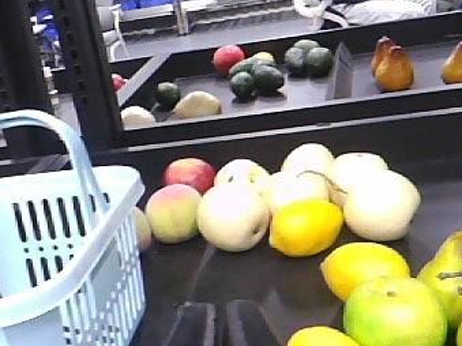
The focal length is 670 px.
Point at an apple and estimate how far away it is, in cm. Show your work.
Location: (232, 213)
Edge pixels: (208, 191), (258, 241)
Apparent size = sqrt((258 - 208)**2 + (241 - 191)**2) = 71 px
True size ~ 8.3 cm
Distance from the camera = focal length * true size / apparent size = 670 * 8.3 / 71 = 78.3 cm
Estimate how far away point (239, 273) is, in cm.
75.3
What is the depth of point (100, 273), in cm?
56.1
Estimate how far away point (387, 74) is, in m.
1.32
